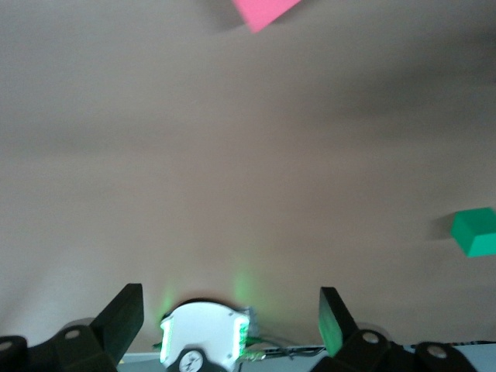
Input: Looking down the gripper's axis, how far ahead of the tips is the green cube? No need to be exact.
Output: Roughly 0.27 m ahead of the tips.
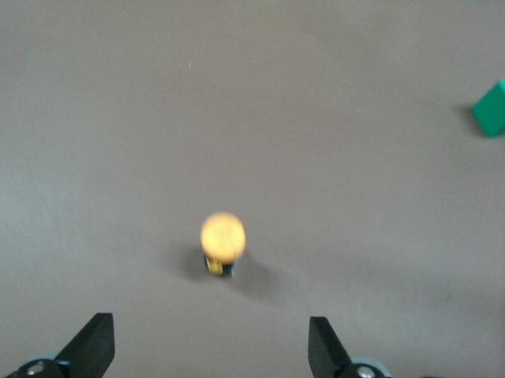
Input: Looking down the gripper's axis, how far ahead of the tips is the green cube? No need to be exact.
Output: Roughly 0.25 m ahead of the tips.
